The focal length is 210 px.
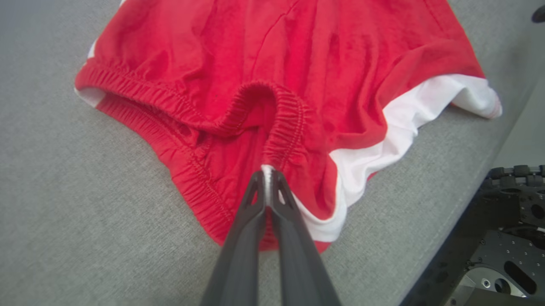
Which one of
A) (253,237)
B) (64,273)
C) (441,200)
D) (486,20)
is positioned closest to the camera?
(253,237)

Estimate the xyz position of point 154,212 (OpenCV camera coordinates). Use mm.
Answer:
(-75, 31, 131)

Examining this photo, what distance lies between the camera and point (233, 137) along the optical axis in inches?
5.37

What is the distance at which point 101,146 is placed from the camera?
0.144 metres

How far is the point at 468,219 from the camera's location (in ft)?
1.201

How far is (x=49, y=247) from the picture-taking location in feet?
0.402

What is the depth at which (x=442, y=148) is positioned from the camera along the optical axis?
159 mm

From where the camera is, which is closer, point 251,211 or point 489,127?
point 251,211

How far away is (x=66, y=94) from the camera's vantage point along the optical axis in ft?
0.529

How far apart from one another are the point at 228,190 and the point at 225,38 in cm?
12.0

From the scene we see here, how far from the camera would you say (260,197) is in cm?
8.7

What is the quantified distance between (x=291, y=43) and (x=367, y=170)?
0.110 meters

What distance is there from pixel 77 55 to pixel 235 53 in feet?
0.488

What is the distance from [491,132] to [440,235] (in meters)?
0.107

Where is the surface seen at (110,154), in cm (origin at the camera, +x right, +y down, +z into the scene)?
(-11.3, -0.6, 14.2)

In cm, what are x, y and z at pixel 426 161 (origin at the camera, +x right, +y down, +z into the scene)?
(11.6, -0.1, 15.4)

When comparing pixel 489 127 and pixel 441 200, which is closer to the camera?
pixel 441 200

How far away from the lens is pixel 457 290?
29.3cm

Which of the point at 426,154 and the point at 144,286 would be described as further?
the point at 426,154

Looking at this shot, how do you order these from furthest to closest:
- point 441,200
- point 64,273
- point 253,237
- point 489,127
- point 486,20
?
point 486,20
point 489,127
point 441,200
point 64,273
point 253,237

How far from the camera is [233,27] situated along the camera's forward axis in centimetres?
16.4

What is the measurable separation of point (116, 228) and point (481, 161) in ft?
0.887

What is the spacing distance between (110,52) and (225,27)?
8.3 cm
